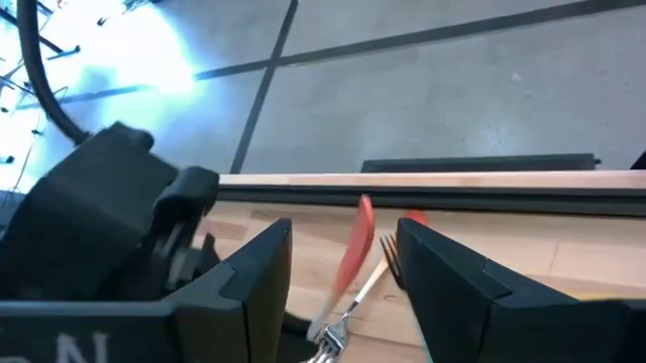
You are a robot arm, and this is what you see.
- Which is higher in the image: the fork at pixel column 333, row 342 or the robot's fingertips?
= the robot's fingertips
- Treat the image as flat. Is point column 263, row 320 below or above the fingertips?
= below
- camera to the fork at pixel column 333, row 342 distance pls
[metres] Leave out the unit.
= 0.325
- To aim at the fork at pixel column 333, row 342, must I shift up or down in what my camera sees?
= down
